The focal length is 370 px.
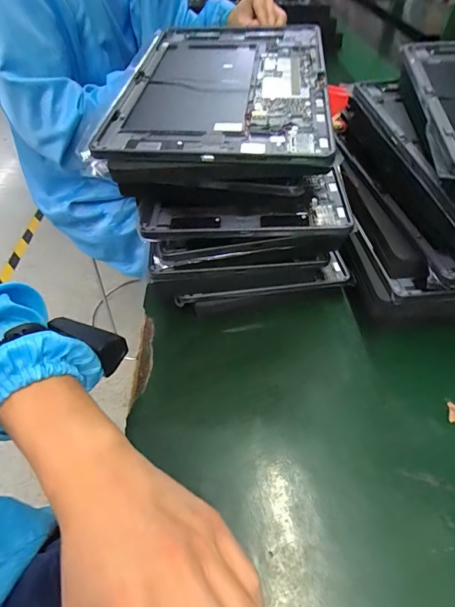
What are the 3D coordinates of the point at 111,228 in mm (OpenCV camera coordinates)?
(-243, -156, 782)

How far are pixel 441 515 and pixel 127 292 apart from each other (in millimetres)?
1314

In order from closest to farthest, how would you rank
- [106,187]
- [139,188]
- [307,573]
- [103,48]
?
1. [307,573]
2. [139,188]
3. [103,48]
4. [106,187]

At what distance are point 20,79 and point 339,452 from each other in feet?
2.085

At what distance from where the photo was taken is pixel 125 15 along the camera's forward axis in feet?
2.190

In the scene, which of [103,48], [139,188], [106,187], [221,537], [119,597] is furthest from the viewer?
[106,187]

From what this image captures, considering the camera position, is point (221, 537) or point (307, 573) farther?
point (307, 573)

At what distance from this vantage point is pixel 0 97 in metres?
0.588

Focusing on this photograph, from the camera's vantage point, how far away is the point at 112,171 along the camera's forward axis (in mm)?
260

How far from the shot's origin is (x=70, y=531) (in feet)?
0.619

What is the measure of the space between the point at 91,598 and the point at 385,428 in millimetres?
223

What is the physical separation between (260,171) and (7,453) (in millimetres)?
1018

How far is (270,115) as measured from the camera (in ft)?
0.917

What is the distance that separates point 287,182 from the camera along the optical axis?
0.265 meters

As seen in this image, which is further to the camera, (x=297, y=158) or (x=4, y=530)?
(x=4, y=530)

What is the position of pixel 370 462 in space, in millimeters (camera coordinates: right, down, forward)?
(104, 116, 272)

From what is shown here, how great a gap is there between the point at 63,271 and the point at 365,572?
1.470 meters

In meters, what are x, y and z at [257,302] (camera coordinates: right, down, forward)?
(0.029, -0.001, 0.362)

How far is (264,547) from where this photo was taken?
23.8cm

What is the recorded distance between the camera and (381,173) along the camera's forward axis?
0.364 m

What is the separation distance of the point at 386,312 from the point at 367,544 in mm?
181

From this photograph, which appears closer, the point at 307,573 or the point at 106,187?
the point at 307,573

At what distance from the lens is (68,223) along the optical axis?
775mm
